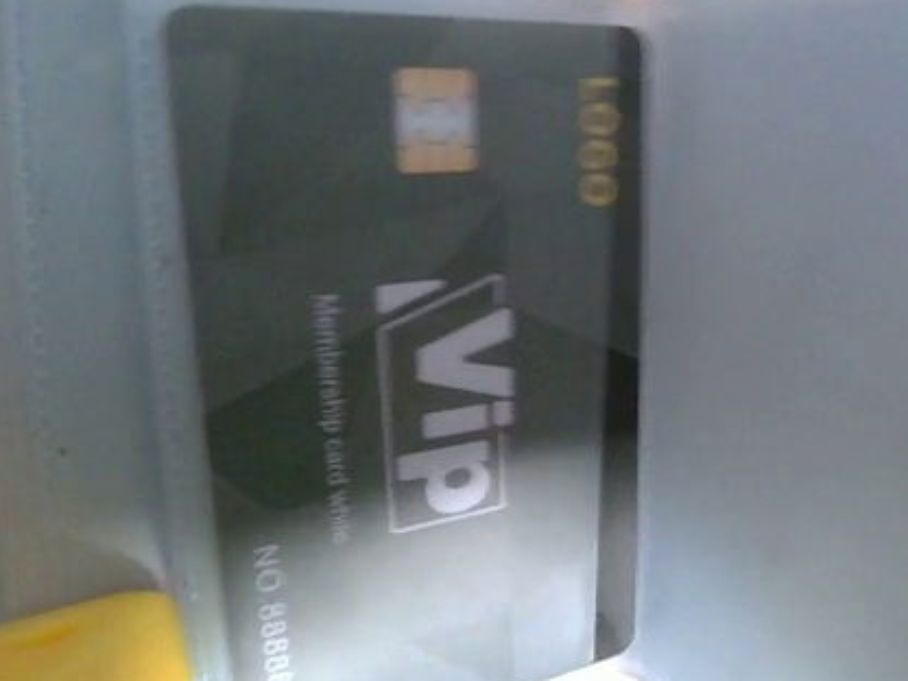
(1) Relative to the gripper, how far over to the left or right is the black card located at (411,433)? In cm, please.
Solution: left by 2.0
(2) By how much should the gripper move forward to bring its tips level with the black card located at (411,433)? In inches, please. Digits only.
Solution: 0.7
